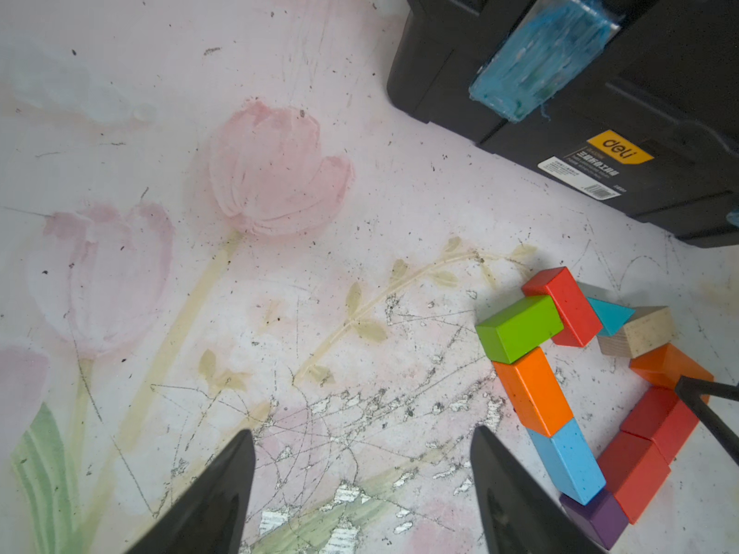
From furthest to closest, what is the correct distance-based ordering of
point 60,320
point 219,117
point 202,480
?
point 219,117
point 60,320
point 202,480

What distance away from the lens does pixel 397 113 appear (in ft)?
0.918

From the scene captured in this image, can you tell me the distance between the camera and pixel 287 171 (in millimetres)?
248

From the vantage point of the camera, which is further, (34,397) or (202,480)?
(34,397)

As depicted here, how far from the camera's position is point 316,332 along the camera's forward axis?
24.0 cm

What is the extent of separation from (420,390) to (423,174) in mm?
175

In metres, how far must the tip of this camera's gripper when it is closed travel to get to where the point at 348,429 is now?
0.155

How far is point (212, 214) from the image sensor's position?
0.230 m

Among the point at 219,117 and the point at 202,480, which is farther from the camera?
the point at 219,117

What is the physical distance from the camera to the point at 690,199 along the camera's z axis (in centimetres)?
27.5

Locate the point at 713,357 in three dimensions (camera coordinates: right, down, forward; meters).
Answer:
(0.371, 0.081, 0.344)

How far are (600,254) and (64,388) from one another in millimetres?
456

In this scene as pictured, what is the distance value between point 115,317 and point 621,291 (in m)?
0.444

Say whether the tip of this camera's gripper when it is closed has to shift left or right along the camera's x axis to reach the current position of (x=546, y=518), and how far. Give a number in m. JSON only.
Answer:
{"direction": "right", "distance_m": 0.037}

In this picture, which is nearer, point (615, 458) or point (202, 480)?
point (202, 480)

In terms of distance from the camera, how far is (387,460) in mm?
243

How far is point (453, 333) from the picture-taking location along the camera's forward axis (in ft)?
0.884

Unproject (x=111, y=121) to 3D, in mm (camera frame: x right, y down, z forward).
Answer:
(-188, -106, 220)

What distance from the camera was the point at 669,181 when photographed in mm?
261

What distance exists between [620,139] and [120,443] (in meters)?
0.403

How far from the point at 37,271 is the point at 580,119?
0.386 meters

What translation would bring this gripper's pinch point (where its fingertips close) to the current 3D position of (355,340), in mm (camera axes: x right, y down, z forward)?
(-10, -2, 151)

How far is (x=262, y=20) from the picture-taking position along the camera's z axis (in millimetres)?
257

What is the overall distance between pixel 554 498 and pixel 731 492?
0.215 m

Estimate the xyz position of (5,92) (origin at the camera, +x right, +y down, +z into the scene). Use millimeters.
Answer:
(-250, -119, 205)

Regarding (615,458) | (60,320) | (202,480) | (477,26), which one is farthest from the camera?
(615,458)

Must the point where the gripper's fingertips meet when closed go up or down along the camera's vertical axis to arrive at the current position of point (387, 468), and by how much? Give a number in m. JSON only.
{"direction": "down", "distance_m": 0.089}
